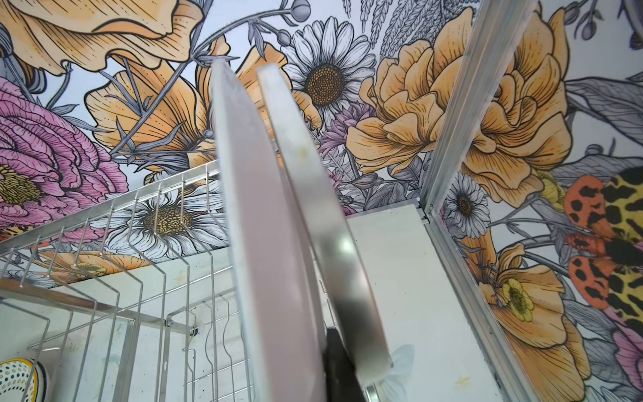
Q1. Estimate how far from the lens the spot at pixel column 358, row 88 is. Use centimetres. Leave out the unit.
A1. 32.1

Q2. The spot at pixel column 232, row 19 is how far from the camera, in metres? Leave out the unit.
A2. 0.241

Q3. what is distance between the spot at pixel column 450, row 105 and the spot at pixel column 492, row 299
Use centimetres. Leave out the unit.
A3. 34.1

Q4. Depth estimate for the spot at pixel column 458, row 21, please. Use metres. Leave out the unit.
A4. 0.277

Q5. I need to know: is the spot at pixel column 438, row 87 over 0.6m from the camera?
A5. No

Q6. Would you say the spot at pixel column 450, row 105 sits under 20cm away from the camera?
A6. No

